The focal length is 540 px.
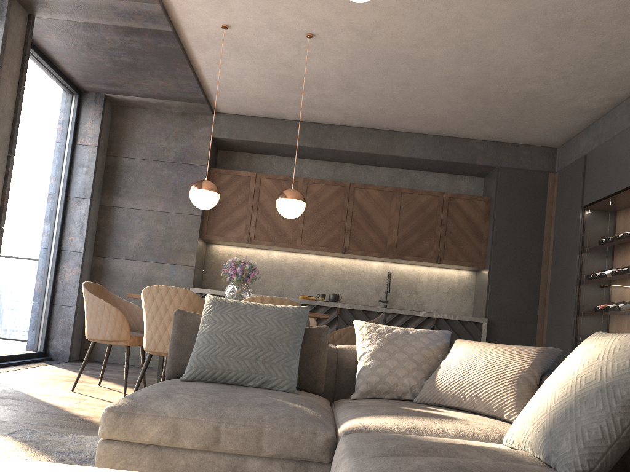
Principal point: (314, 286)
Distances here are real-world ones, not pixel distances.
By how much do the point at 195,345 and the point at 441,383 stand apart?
1.12m

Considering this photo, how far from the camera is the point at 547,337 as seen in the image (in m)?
6.13

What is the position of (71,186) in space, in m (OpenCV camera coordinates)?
(-2.70, -1.10, 6.02)

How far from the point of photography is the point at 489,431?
79.0 inches

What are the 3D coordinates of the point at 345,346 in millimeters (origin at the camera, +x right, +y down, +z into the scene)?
(159, 320, 2843)

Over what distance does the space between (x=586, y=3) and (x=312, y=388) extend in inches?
128

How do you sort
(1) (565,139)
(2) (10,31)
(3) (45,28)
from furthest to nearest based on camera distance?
(1) (565,139)
(3) (45,28)
(2) (10,31)

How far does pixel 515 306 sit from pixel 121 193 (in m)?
4.76

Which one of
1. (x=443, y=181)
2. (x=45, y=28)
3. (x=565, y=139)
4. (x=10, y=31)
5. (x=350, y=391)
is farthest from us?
(x=443, y=181)

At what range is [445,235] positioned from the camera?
21.2 feet

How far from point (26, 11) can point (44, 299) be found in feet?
9.23

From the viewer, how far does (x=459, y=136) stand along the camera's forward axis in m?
6.38

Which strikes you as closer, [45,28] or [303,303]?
[45,28]

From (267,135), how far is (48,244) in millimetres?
2717

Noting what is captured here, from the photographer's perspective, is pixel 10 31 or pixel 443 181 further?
pixel 443 181

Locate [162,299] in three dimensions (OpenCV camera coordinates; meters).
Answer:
(-0.98, 0.09, 3.50)

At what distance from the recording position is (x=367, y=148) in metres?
6.40

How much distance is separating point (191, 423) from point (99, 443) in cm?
34

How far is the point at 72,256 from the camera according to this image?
596 cm

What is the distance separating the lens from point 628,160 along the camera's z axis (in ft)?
16.0

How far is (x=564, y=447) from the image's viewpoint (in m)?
1.35

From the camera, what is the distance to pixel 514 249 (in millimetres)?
6304

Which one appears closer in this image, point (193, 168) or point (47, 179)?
point (47, 179)
